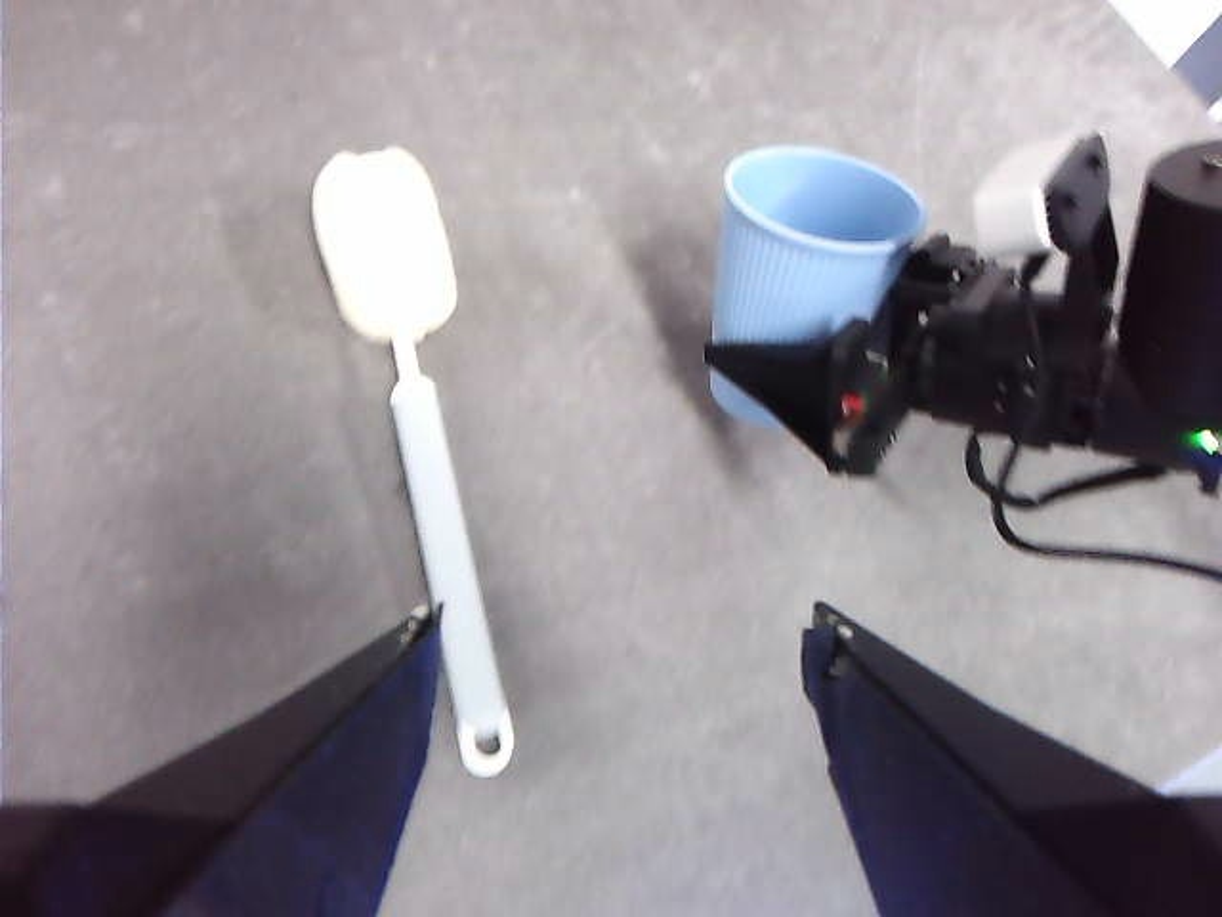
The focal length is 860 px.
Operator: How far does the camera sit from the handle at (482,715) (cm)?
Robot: 33.4
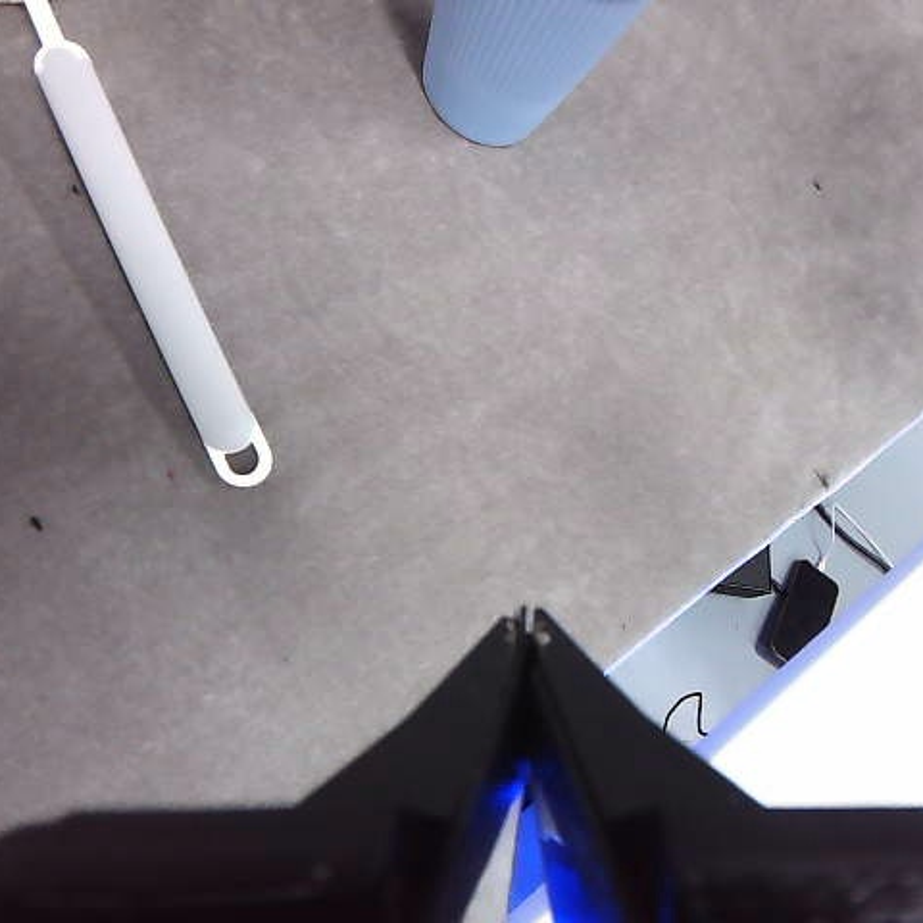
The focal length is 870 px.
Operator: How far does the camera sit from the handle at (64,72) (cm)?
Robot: 29.8
